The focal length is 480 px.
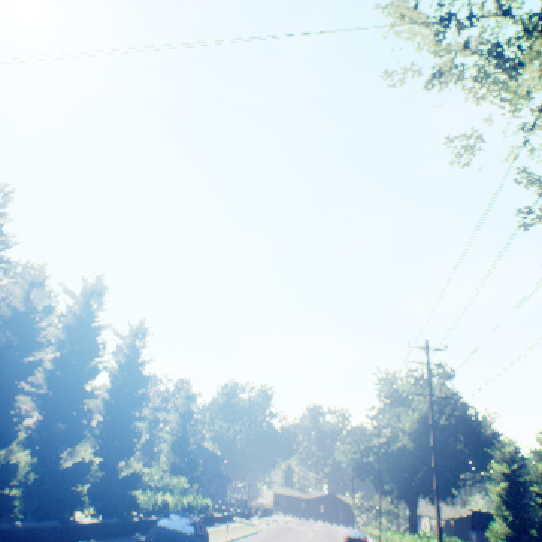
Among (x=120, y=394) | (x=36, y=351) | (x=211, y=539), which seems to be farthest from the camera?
(x=211, y=539)

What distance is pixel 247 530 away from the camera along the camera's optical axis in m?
43.5

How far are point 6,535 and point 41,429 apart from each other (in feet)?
14.5

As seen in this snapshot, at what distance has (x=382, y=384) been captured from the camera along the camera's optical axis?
82.3 metres

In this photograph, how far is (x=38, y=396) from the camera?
18.8 m

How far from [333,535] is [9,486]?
200ft

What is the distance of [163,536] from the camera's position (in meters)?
19.3

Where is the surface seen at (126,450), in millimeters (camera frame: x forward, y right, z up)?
(25330, -7878, -9333)

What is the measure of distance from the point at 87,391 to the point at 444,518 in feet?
274

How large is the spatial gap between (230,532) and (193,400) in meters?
33.9

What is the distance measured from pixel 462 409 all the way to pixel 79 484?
6656cm

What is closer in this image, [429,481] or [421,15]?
[421,15]

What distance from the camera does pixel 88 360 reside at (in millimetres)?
21185

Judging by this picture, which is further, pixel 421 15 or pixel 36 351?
pixel 36 351

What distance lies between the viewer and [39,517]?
58.1 ft

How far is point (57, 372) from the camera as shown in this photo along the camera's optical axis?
66.4 feet

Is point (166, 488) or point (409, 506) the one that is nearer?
point (166, 488)

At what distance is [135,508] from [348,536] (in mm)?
25011

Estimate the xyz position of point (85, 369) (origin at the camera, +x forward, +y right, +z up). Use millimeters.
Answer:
(20779, -8417, -4344)

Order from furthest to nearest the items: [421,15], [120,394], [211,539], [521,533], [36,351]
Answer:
1. [521,533]
2. [211,539]
3. [120,394]
4. [36,351]
5. [421,15]

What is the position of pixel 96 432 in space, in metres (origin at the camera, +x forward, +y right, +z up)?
(25.98, -9.81, -8.75)

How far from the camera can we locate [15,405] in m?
16.6

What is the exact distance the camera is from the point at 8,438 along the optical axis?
15.0 meters
